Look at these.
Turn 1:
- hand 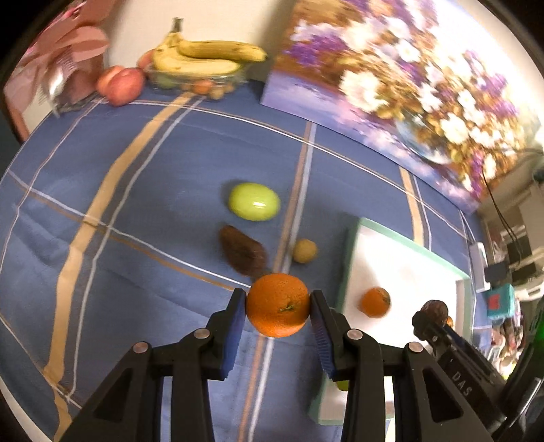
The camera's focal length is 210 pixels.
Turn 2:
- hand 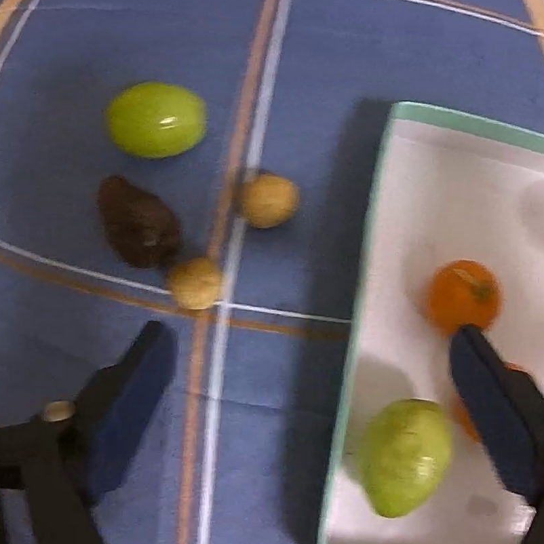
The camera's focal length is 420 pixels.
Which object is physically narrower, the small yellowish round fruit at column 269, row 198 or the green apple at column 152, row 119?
small yellowish round fruit

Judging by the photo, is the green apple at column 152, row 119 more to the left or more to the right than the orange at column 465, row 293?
left

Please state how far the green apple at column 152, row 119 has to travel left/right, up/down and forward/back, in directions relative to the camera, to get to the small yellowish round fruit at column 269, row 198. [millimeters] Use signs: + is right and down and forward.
57, 38, 0

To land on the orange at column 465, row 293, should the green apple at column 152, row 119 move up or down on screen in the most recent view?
down

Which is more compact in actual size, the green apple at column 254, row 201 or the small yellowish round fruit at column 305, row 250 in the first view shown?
small yellowish round fruit

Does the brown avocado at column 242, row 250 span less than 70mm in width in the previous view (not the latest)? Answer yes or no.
Yes.

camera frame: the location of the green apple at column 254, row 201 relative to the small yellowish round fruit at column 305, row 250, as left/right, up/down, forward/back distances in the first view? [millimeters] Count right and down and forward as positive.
-50, -48, -6

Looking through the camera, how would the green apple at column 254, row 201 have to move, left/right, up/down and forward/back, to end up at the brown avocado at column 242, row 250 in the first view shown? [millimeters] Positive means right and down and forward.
-9, 46, -16

